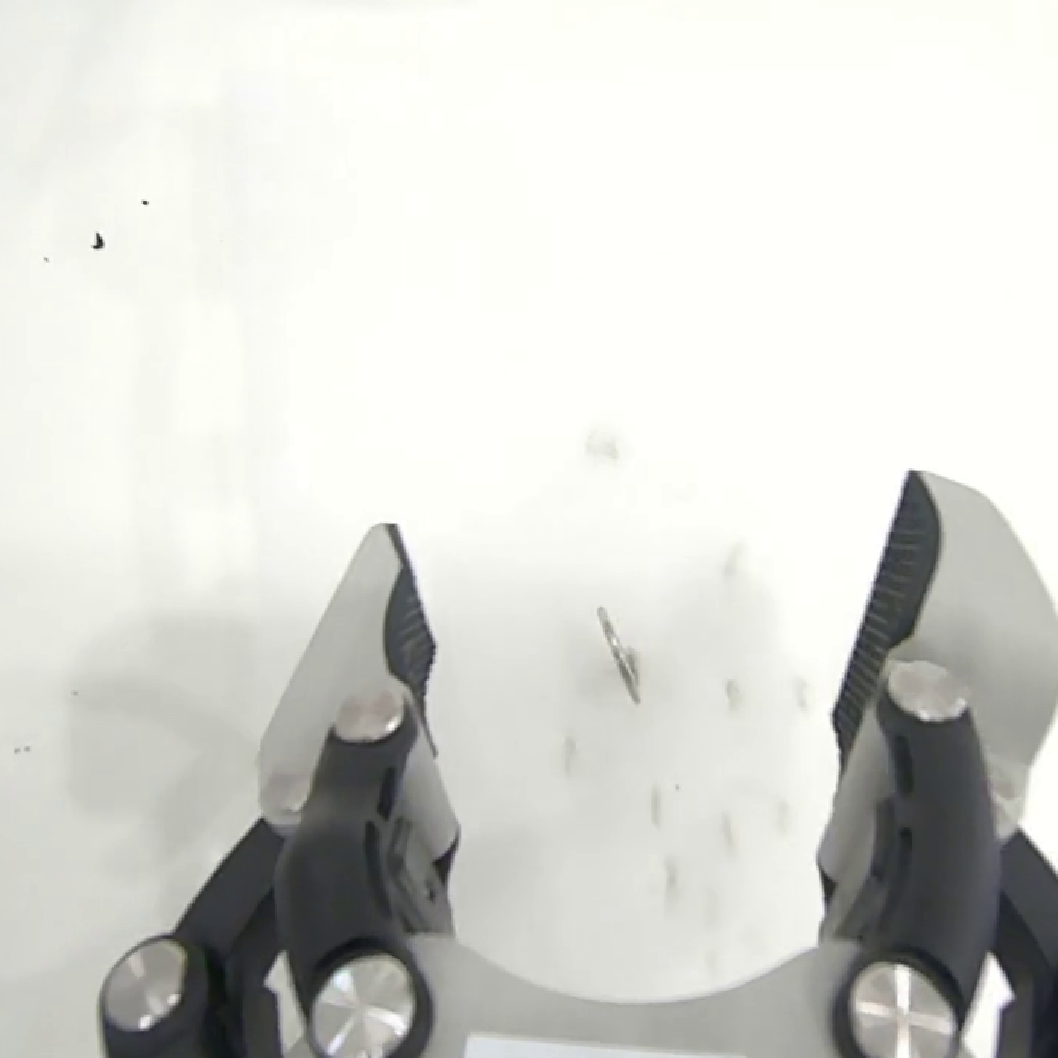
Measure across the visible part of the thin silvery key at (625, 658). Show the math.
Real size ≈ 2.1 cm
Endpoints: (603, 607), (641, 695)
Size in the image = √((641 − 603)² + (695 − 607)²) = 96 px
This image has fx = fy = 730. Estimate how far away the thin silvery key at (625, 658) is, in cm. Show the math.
Depth = focal length × real size ÷ size in the image = 730 × 2.1 ÷ 96 = 16.0 cm
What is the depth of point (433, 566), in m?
0.15
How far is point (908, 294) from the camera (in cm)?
18.7
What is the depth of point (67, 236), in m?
0.15
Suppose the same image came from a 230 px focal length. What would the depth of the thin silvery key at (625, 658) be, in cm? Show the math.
Depth = focal length × real size ÷ size in the image = 230 × 2.1 ÷ 96 = 5.0 cm
